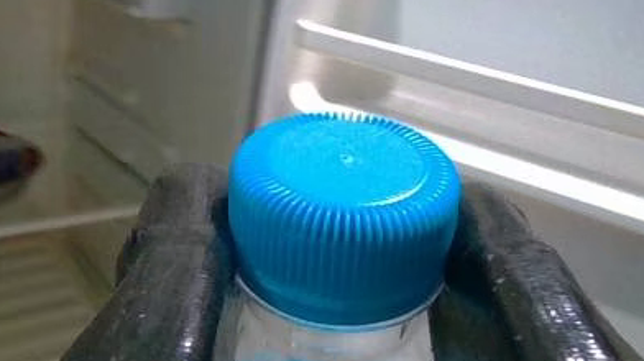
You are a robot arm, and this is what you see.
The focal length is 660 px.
object width the blue cap at (340, 215) (meters): 0.028
